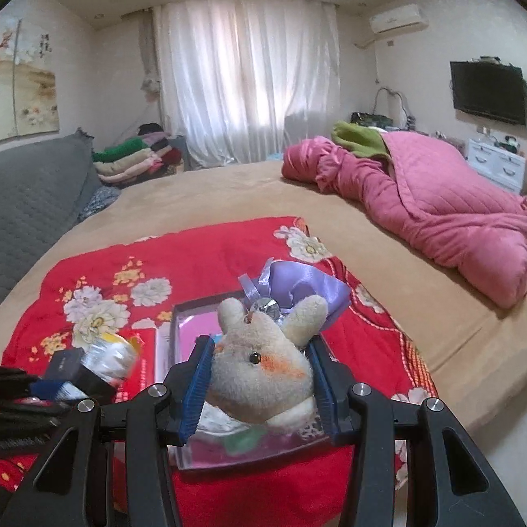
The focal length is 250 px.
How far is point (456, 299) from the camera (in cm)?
41.8
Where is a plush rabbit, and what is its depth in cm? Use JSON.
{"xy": [261, 374], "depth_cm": 9.5}
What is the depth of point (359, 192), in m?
0.835
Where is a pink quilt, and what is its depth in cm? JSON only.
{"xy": [446, 227], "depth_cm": 49.1}
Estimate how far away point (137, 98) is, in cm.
199.8
